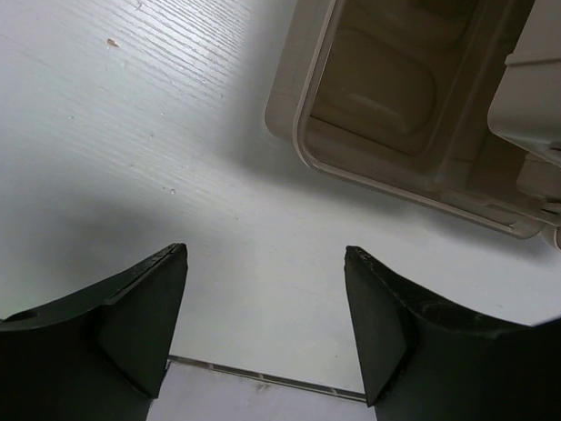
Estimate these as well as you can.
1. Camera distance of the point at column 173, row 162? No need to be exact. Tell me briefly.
I'd say 262 mm.
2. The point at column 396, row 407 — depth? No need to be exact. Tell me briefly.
88 mm or so.
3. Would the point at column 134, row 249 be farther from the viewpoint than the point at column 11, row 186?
yes
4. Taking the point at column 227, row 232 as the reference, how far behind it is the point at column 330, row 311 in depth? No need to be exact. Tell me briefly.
It's 61 mm farther away.
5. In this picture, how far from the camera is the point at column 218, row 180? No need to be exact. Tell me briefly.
Roughly 278 mm.
